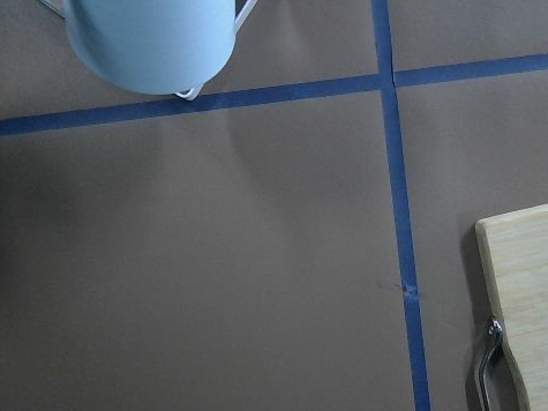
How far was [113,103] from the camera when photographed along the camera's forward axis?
343 millimetres

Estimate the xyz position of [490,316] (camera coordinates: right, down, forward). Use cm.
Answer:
(13.8, 7.1, 33.2)

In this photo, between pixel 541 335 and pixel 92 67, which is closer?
pixel 92 67

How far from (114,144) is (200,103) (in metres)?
0.06

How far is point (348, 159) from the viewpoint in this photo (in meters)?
0.34

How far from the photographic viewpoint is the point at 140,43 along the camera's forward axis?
22.1 cm

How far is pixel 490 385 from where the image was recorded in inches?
13.21

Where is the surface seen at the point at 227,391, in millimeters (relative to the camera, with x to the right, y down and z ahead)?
(-30, 120, 345)

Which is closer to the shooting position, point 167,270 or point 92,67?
point 92,67

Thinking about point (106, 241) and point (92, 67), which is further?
point (106, 241)

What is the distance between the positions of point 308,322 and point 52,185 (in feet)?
0.60

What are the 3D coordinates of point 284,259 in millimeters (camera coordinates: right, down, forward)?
(7, 34, 340)

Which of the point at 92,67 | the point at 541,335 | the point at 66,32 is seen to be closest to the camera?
the point at 92,67

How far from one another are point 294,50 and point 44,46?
0.15 meters

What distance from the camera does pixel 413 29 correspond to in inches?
13.08

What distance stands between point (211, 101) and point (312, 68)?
66mm

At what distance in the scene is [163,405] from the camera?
0.35m

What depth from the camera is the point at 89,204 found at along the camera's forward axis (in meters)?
0.34

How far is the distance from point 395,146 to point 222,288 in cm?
14.2

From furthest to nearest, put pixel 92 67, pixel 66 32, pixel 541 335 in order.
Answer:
pixel 66 32 → pixel 541 335 → pixel 92 67

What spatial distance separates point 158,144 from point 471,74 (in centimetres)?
20.0

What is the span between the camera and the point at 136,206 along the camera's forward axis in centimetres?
34.4

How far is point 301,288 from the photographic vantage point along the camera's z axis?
34.0 centimetres
